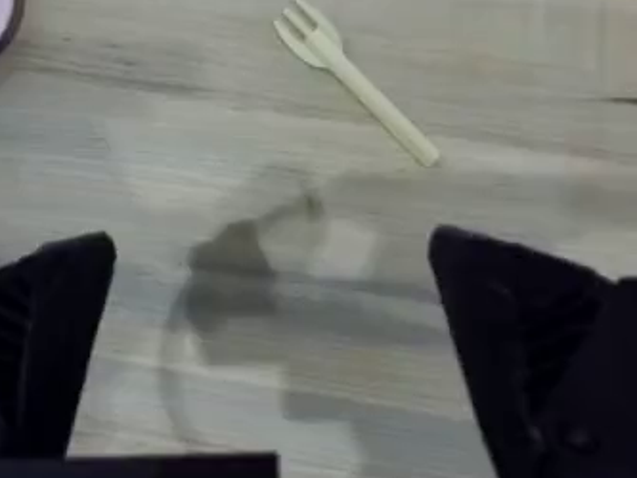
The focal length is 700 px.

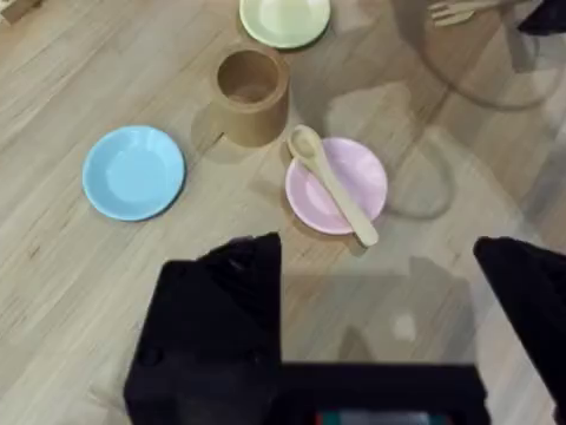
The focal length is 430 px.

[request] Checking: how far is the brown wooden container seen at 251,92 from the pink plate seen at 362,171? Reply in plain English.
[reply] The estimated distance from the pink plate seen at 362,171 to the brown wooden container seen at 251,92 is 11.2 centimeters.
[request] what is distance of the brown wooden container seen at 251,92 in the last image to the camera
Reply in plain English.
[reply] From the lens, the brown wooden container seen at 251,92 in the last image is about 35.6 centimeters away.
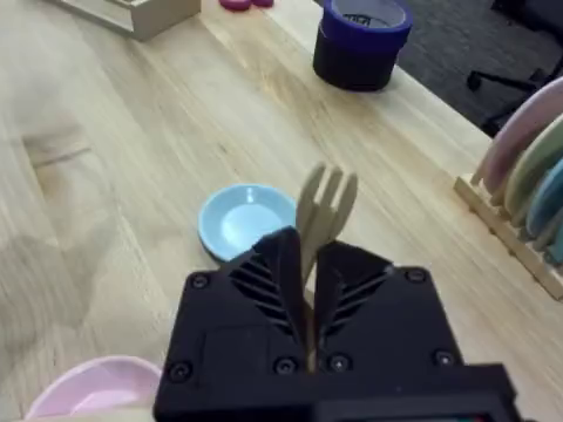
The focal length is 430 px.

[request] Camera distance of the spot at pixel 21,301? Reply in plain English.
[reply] From the lens, the spot at pixel 21,301 is about 28.0 centimeters away.
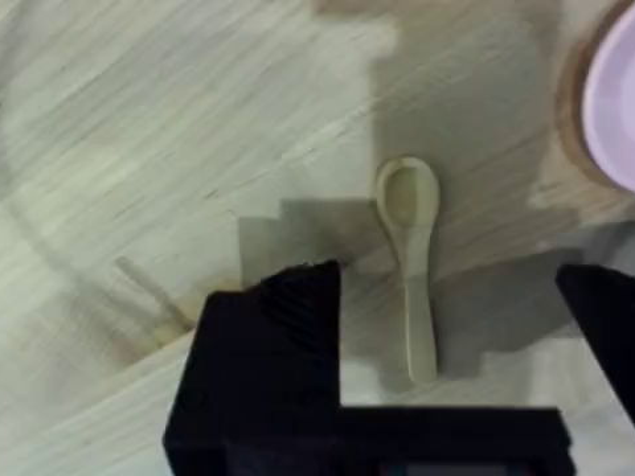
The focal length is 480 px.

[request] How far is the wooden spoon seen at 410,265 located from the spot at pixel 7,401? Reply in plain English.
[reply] The vector from the wooden spoon seen at 410,265 to the spot at pixel 7,401 has a length of 20.7 centimeters.
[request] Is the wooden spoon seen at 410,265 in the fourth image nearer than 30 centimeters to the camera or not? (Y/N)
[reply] Y.
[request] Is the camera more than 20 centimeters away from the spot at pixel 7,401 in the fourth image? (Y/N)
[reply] Y.
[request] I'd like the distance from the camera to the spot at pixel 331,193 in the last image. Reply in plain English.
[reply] Looking through the camera, the spot at pixel 331,193 in the last image is about 19.6 centimeters away.
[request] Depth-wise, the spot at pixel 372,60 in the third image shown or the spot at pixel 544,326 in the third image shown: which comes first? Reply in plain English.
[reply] Of the spot at pixel 544,326 in the third image shown and the spot at pixel 372,60 in the third image shown, the one nearer the lens is the spot at pixel 544,326 in the third image shown.
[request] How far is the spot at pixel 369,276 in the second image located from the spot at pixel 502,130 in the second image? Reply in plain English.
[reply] Taking depth into account, the spot at pixel 369,276 in the second image and the spot at pixel 502,130 in the second image are 16.9 centimeters apart.
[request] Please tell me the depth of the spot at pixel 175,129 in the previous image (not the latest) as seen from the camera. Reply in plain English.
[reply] Seen from the camera, the spot at pixel 175,129 in the previous image (not the latest) lies at a depth of 40.1 centimeters.
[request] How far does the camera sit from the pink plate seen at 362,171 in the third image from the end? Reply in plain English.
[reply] The distance between the lens and the pink plate seen at 362,171 in the third image from the end is 34.2 centimeters.
